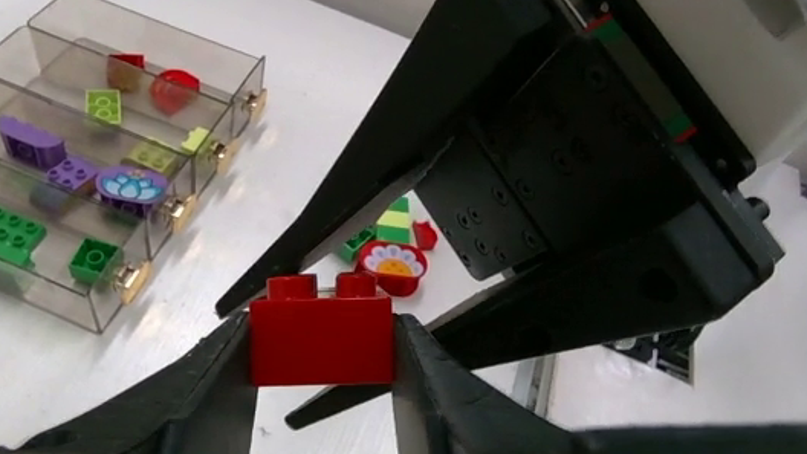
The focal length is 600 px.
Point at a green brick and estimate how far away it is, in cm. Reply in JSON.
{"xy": [93, 252], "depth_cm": 48.1}
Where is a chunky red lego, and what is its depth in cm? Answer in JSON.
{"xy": [307, 340], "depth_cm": 13.7}
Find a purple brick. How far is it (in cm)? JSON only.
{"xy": [32, 145], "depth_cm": 51.3}
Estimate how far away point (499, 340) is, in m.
0.153
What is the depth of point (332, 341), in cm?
13.7
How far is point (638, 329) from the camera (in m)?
0.130
